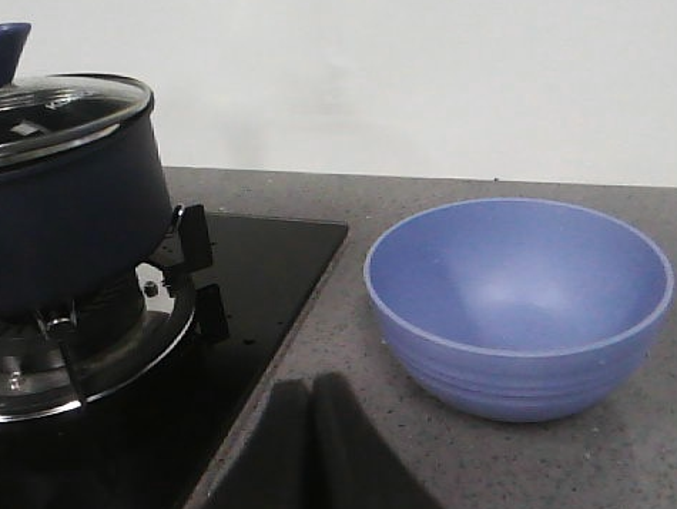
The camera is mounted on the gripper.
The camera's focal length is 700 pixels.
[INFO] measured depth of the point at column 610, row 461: 0.338 metres.
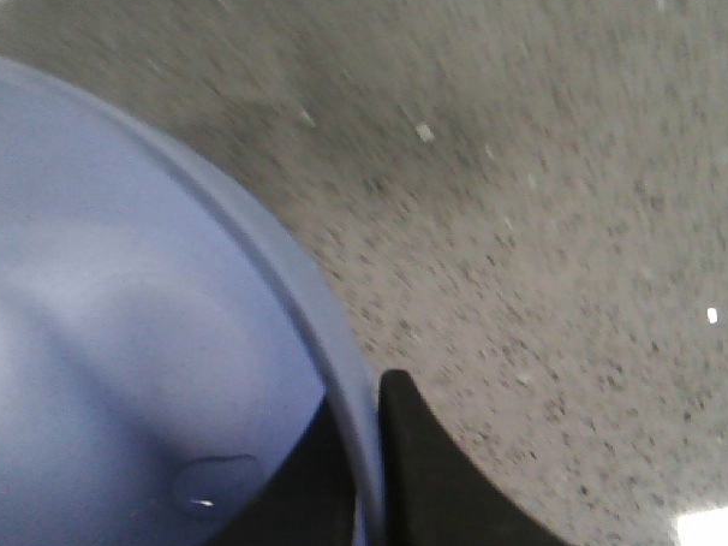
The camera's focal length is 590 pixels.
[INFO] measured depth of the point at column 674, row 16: 0.225 metres.
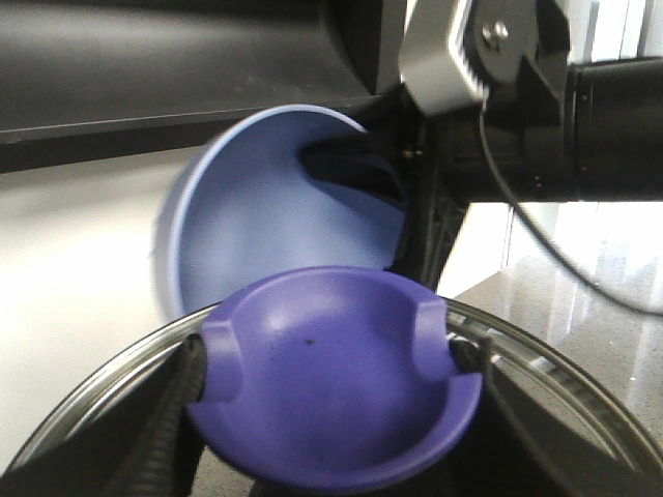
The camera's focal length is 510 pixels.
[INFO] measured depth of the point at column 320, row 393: 0.111 metres.
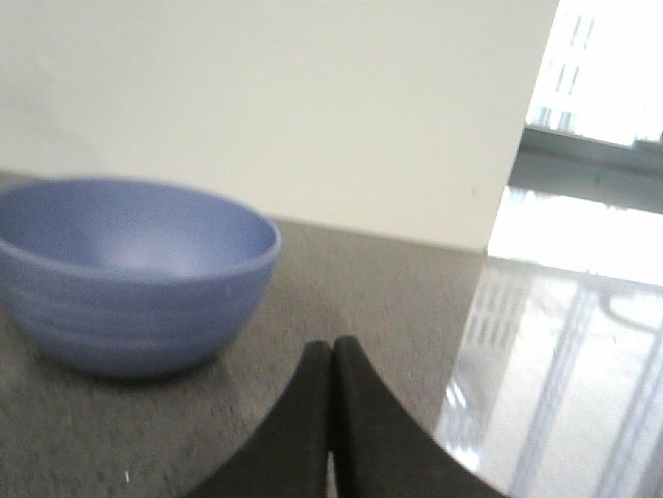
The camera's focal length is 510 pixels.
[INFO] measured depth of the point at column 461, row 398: 0.314 metres.
